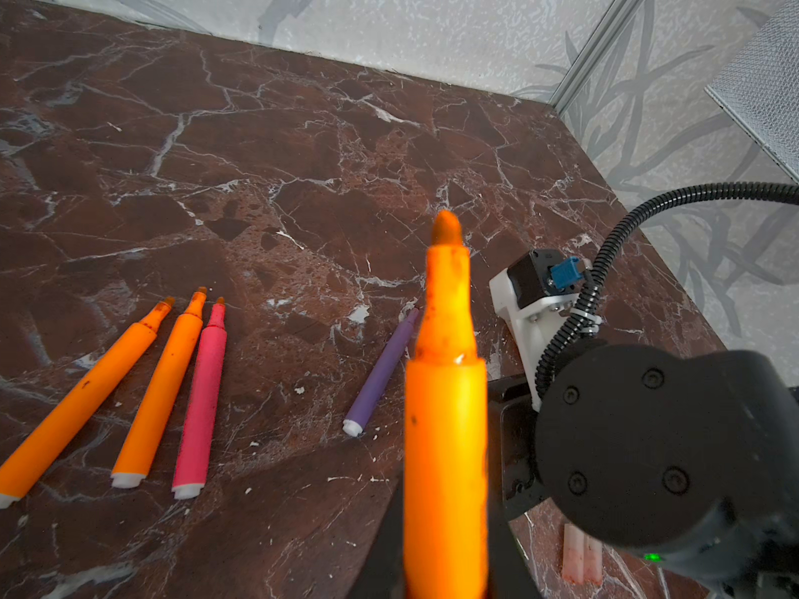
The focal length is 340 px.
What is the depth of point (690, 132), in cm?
60.4
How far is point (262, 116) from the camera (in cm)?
36.6
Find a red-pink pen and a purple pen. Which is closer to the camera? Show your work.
Red-pink pen: pixel (206, 377), depth ≈ 21.8 cm
Purple pen: pixel (360, 413), depth ≈ 24.8 cm
Compare the depths: 21.8 < 24.8
Closer to the camera: red-pink pen
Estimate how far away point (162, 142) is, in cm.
30.1
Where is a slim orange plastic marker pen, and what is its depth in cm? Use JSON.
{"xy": [77, 400], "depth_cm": 18.7}
